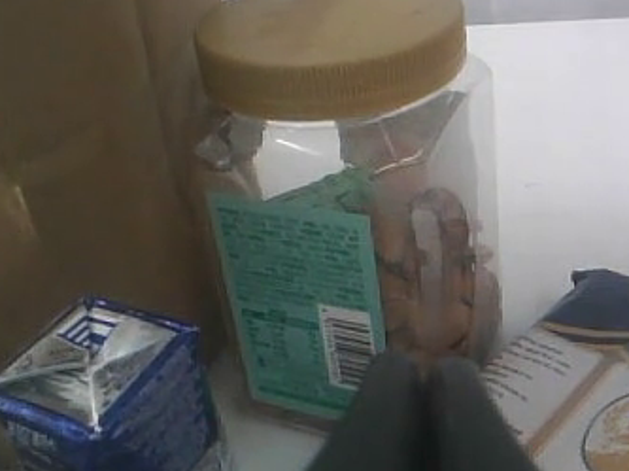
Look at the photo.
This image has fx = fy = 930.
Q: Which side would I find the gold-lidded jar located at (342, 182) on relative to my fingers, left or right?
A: left
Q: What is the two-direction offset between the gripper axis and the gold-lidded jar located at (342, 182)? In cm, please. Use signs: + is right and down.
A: [-2.6, 4.2]
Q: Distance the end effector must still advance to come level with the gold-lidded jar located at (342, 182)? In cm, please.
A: 20.0
